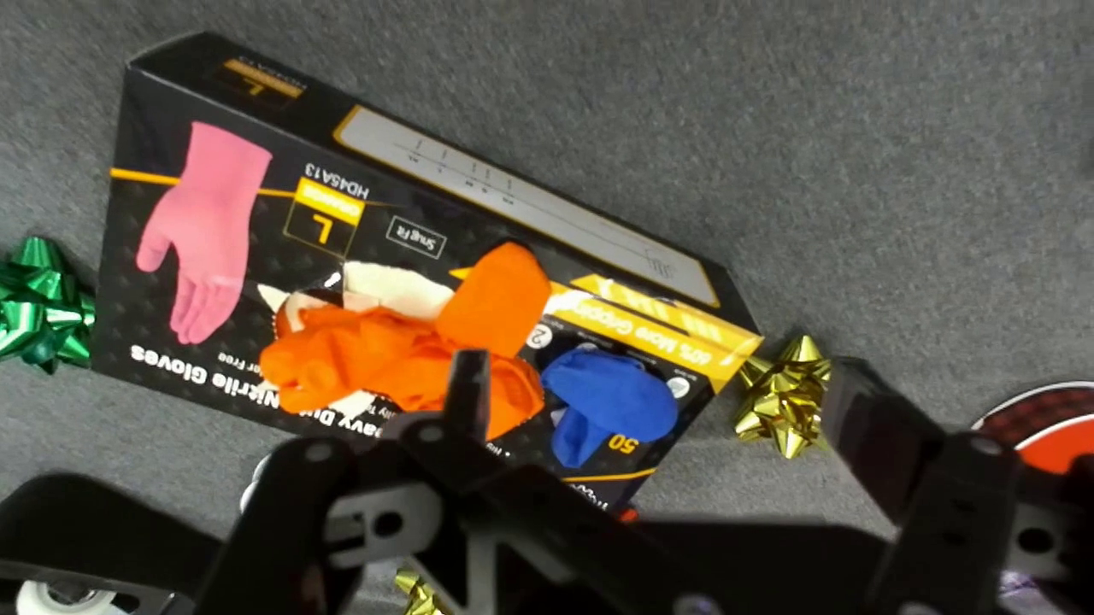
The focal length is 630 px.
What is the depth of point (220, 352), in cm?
24.8
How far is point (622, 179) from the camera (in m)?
0.273
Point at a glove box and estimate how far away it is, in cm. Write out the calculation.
Location: (410, 235)
Edge pixels: (110, 187), (720, 389)
Size in the image = √((720 - 110)² + (389 - 187)²) = 643 px
True size ≈ 23.6 cm
Depth = focal length · true size / size in the image = 630 · 23.6 / 643 = 23.1 cm
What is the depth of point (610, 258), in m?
0.242
